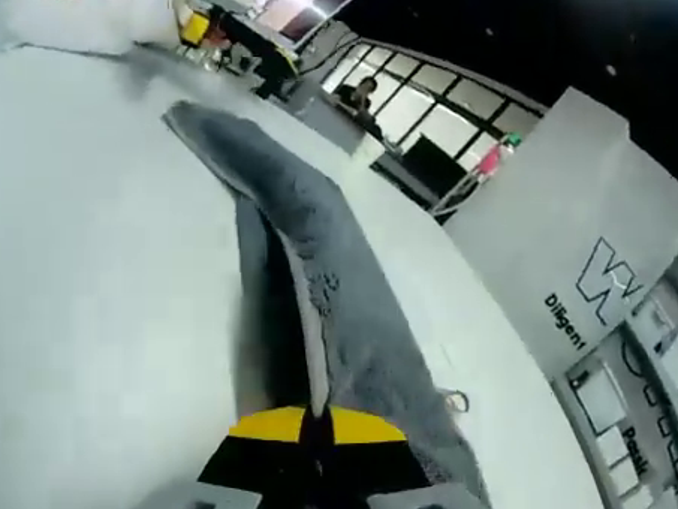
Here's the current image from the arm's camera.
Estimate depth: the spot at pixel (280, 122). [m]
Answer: About 0.619 m from the camera.
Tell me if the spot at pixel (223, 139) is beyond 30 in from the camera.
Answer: no
